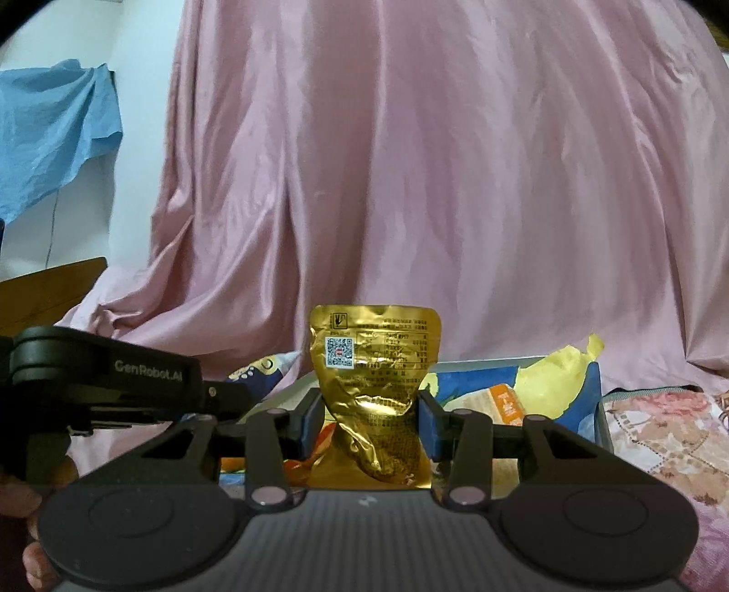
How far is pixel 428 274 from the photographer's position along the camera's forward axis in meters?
0.482

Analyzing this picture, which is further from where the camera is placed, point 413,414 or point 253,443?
point 413,414

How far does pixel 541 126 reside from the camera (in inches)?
13.22

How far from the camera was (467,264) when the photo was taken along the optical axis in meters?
0.437

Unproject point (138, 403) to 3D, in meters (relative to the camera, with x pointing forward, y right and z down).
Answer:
(0.105, -0.089, 0.034)

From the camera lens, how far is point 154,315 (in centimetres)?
55.0

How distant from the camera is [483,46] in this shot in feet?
1.046

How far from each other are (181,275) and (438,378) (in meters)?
0.495

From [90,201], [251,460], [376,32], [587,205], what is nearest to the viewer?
[251,460]

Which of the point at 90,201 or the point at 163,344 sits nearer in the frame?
the point at 163,344

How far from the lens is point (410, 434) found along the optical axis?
0.124 m

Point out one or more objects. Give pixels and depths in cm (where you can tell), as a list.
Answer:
- blue cloth (50, 132)
- pale yellow wrapped snack (547, 387): 30.1 cm
- crumpled gold pouch (376, 392): 12.8 cm

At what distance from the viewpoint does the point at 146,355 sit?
0.342ft

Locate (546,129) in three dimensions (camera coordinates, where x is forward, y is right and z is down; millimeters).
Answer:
(336, 225, -236)

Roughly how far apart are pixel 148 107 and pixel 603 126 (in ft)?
4.487

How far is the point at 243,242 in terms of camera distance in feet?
1.654

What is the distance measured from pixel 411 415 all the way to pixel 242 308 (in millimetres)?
384

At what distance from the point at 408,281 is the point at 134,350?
43.5 centimetres
